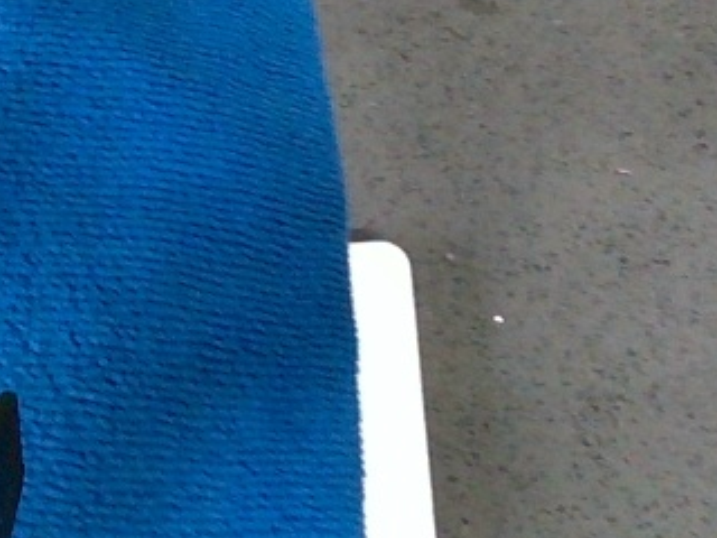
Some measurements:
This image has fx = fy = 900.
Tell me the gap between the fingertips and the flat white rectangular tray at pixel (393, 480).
Estimated at 7.9 inches.
